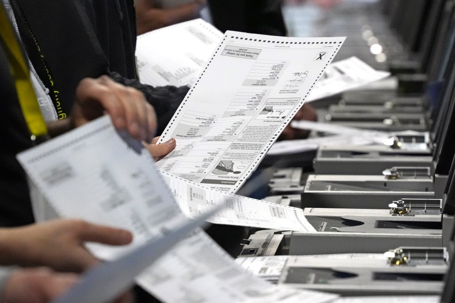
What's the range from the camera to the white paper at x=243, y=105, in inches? Roughly 64.1 inches.
